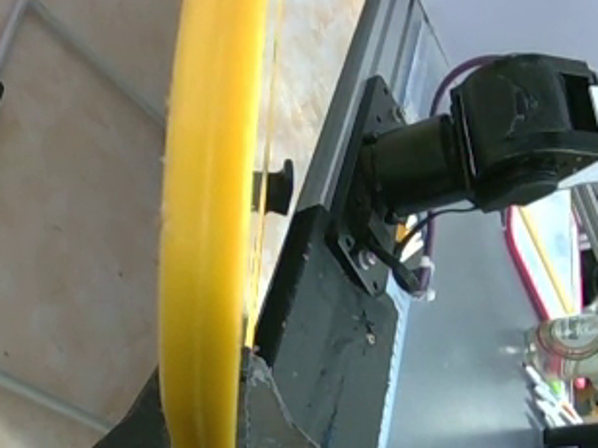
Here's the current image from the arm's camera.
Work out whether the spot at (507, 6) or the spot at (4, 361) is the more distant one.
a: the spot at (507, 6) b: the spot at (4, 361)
a
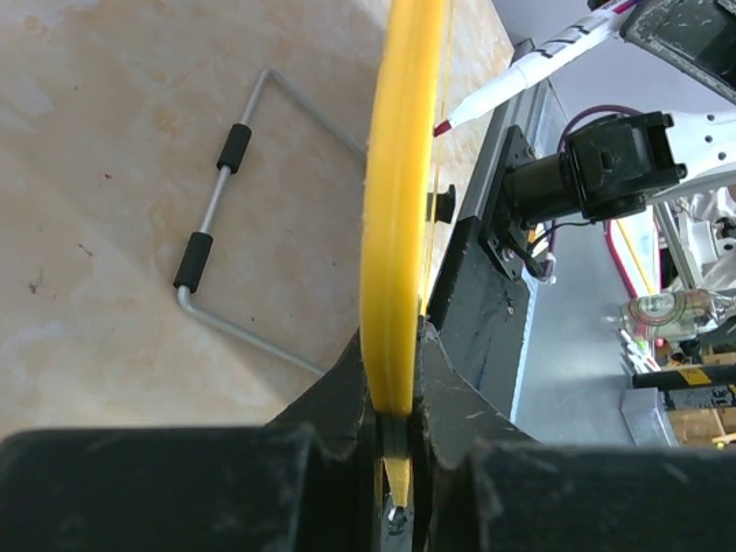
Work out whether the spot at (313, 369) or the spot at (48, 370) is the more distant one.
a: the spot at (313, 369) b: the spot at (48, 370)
a
